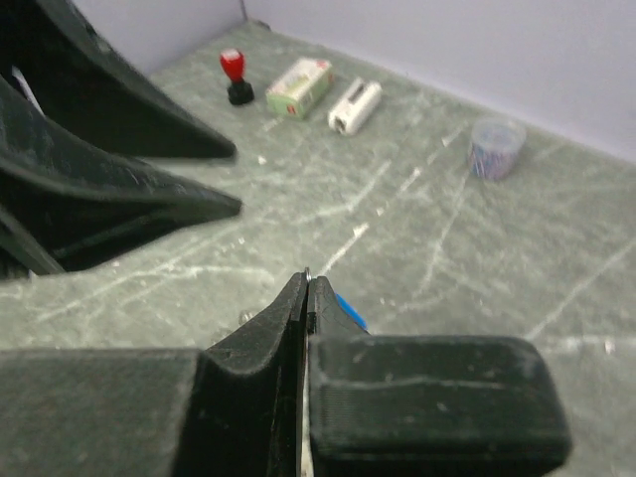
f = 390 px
In this image, the depth of pixel (165, 39) is roughly 70cm.
Looking at pixel (16, 308) and pixel (253, 16), the one further back is pixel (253, 16).
Between pixel (64, 182) and pixel (188, 81), the distance is 63cm.
The distance of pixel (78, 224) from pixel (165, 39) is about 69cm.
Along the camera's viewing axis, pixel (78, 224) is 15cm out.
The camera sees pixel (64, 182) at a depth of 11cm.
The distance between the lens and pixel (188, 81) is 66cm.
Along the camera's viewing axis, pixel (241, 333) is 9cm out.
